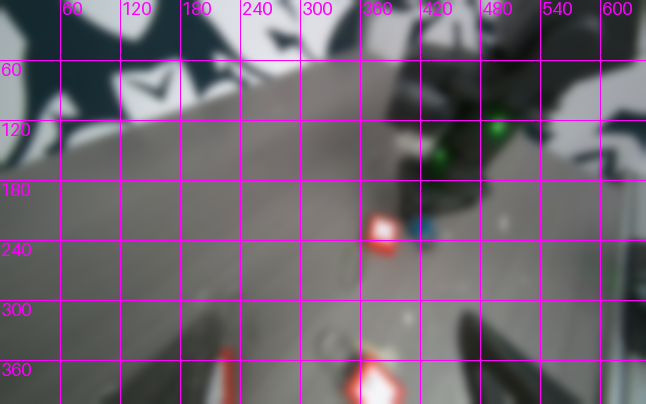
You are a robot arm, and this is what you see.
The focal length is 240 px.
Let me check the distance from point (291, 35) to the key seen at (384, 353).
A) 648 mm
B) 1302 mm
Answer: A
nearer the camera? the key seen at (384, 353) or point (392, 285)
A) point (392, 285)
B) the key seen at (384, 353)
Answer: B
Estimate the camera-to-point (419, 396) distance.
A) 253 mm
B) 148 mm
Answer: A
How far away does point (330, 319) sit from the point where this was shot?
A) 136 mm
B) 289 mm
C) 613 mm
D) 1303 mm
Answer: B
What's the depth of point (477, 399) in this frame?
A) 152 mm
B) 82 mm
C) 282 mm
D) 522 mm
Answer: B
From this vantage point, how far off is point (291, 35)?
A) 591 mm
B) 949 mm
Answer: A
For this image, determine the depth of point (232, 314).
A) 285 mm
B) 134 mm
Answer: A
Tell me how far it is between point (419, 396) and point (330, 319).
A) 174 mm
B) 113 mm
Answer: B
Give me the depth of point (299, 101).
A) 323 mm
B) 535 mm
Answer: B
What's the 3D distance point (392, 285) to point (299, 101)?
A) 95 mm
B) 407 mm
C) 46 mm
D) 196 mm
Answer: B
